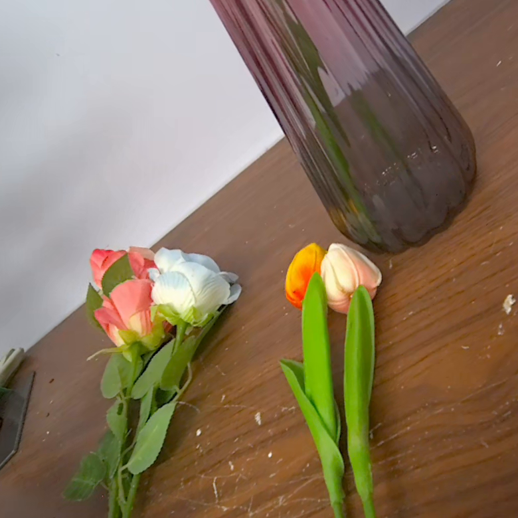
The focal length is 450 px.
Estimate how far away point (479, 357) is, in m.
0.222
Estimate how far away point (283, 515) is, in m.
0.241
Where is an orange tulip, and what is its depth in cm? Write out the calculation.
Location: (309, 257)
Edges: (288, 300), (316, 244)
Size in pixels = sqrt((316 - 288)^2 + (300 - 244)^2) = 63 px
Actual size ≈ 4.3 cm
Distance = focal length * actual size / size in pixels = 450 * 4.3 / 63 = 30.7 cm
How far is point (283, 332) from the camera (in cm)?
32.9
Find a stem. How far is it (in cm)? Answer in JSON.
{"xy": [370, 514], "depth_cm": 19.4}
